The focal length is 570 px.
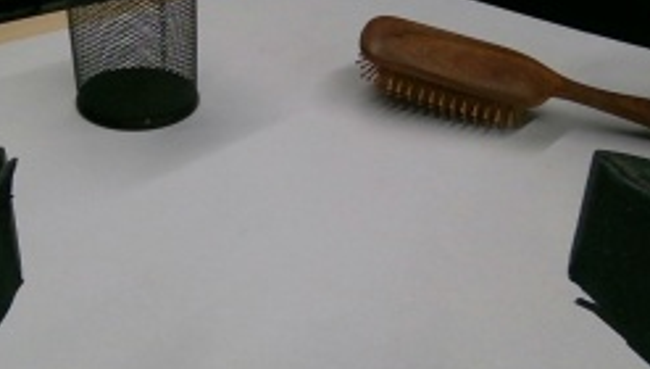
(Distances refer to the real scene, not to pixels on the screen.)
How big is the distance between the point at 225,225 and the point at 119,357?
91 mm

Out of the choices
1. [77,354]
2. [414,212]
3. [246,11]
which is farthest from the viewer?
[246,11]

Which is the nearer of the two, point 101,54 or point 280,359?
point 280,359

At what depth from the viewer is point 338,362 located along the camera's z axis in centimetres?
23.0

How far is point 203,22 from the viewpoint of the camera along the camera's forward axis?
520 millimetres

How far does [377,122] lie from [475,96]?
0.216ft

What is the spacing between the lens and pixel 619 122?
17.35 inches

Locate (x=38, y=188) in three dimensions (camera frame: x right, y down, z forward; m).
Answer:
(-0.155, 0.002, 0.293)

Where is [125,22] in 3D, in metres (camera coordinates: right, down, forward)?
(-0.114, -0.092, 0.311)

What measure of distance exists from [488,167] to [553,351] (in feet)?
0.46

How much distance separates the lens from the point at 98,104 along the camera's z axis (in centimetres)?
34.3

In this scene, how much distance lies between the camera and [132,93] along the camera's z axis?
1.111ft

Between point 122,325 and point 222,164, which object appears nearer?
point 122,325

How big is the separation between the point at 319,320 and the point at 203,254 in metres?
0.07

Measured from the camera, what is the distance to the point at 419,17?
0.59 metres

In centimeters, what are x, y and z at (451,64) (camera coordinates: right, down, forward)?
(8.1, -7.8, 38.3)

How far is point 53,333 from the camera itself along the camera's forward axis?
22.0 centimetres

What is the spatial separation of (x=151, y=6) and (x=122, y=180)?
0.326 ft

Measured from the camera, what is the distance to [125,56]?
323 millimetres

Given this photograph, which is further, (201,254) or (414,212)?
(414,212)

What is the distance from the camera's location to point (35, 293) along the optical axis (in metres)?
0.23

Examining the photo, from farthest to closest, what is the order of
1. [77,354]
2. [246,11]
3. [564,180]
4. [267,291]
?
[246,11] → [564,180] → [267,291] → [77,354]

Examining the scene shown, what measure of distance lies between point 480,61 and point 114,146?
24.3 cm
